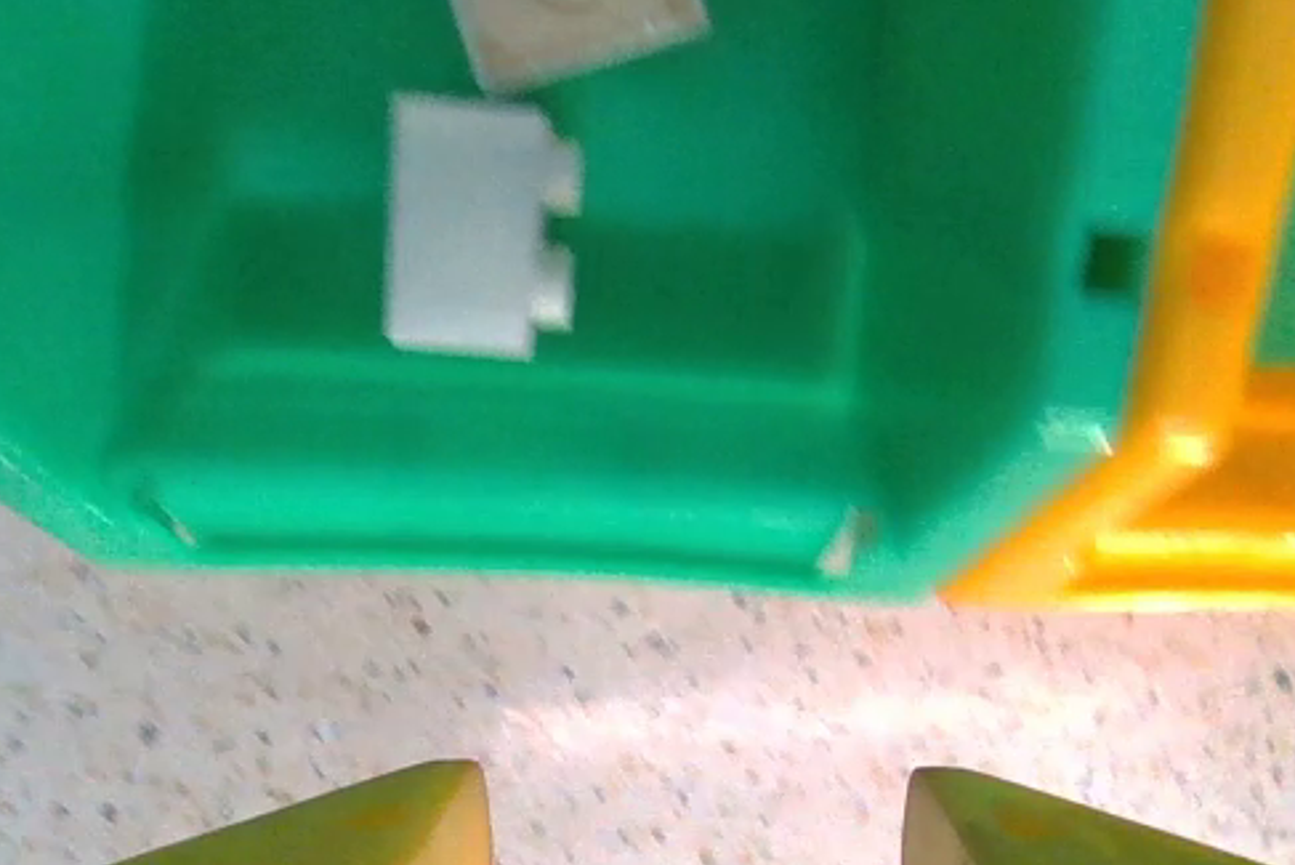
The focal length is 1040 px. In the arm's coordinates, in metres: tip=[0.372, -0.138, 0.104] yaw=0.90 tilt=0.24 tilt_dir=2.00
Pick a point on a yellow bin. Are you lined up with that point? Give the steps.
Yellow bin: pixel (1240, 203)
Going straight down, the gripper lands at: (653, 587)
Offset right in the picture: about 0.051 m
Offset up in the picture: about 0.053 m
Picture right, in the arm's axes = (cos(yaw), sin(yaw)) = (cos(0.90), sin(0.90)) = (0.622, 0.783)
Picture up, in the arm's axes = (-sin(yaw), cos(yaw)) = (-0.783, 0.622)
Move = offset right * picture right + offset up * picture up = 0.051 * (0.622, 0.783) + 0.053 * (-0.783, 0.622) = (-0.010, 0.073) m
New position = tip + move = (0.372, -0.138) + (-0.010, 0.073) = (0.362, -0.065) m
Length of the move = sqrt((-0.010)^2 + 0.073^2) = 0.074 m
Lined up (within 0.02 m)? 0.074 >= 0.02, so no
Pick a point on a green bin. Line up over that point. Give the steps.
Green bin: pixel (974, 203)
Going straight down, the gripper lands at: (653, 587)
Offset right in the picture: about 0.036 m
Offset up in the picture: about 0.053 m
Picture right, in the arm's axes = (cos(yaw), sin(yaw)) = (cos(0.90), sin(0.90)) = (0.622, 0.783)
Picture up, in the arm's axes = (-sin(yaw), cos(yaw)) = (-0.783, 0.622)
Move = offset right * picture right + offset up * picture up = 0.036 * (0.622, 0.783) + 0.053 * (-0.783, 0.622) = (-0.019, 0.061) m
New position = tip + move = (0.372, -0.138) + (-0.019, 0.061) = (0.353, -0.077) m
Length of the move = sqrt((-0.019)^2 + 0.061^2) = 0.064 m
Lined up before the move (within 0.02 m)? 0.064 >= 0.02, so no
